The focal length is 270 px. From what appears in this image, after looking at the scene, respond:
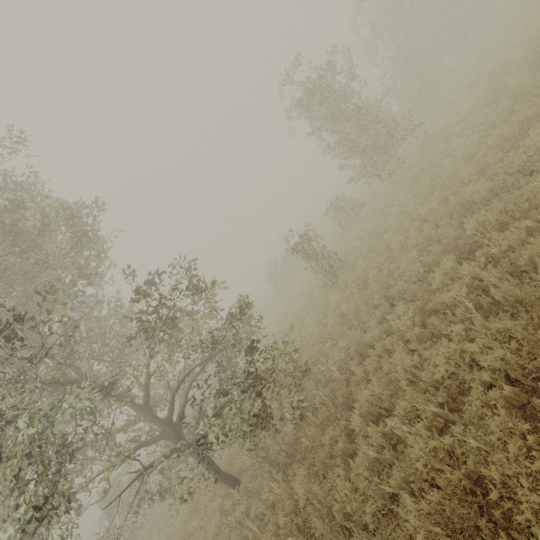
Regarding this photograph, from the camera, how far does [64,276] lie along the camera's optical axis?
29.9 feet

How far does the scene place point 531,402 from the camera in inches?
131

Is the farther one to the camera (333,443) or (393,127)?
(393,127)

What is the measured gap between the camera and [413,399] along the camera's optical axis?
178 inches

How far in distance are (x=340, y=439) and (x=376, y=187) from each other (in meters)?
14.6

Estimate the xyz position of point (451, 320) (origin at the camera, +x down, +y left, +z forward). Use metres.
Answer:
(0.90, -3.28, 4.86)

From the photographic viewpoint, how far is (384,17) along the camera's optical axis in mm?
16922

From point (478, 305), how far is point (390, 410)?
258 centimetres

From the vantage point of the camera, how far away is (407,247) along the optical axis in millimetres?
8750

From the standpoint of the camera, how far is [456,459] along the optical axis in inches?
144

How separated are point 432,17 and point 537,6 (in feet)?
21.8

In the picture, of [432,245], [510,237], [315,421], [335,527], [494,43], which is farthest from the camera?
[494,43]

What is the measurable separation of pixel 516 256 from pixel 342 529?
529 cm

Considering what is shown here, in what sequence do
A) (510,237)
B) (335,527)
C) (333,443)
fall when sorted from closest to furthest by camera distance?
(335,527) < (510,237) < (333,443)

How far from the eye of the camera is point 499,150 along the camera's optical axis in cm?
692

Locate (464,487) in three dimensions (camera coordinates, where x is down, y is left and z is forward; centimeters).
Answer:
(264, -236, 328)

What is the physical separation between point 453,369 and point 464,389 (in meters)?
0.47

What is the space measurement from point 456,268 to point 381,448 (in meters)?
3.77

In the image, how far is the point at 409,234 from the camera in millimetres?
8961

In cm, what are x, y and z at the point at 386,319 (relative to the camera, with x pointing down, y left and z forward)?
(132, -309, 720)

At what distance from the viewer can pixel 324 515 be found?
443 cm

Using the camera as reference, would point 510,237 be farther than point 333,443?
No
